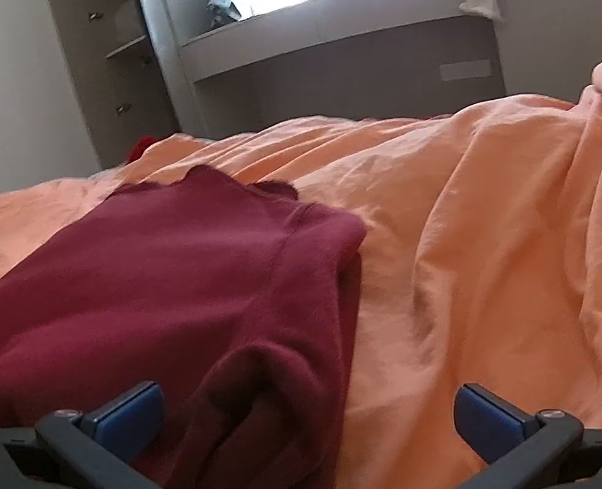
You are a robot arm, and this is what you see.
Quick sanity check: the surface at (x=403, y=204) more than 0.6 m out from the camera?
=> no
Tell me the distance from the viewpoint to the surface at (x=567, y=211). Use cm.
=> 25.7
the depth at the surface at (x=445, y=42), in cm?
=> 199.8
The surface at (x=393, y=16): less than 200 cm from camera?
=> yes
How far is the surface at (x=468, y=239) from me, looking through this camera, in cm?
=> 25.5
